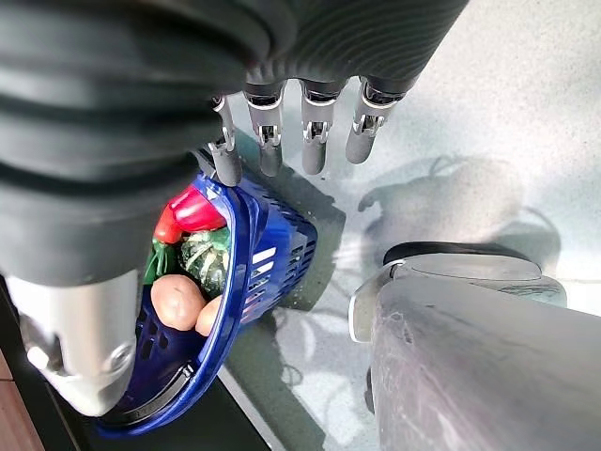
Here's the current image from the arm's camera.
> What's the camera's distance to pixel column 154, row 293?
0.483 m
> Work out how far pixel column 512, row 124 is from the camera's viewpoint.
0.496 m
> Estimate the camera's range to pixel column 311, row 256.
0.531 m
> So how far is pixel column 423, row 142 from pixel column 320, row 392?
0.561 m
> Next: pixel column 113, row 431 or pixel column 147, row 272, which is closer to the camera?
Pixel column 113, row 431
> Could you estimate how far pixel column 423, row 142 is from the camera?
0.548 m
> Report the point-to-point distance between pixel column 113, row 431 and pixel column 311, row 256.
0.358 m
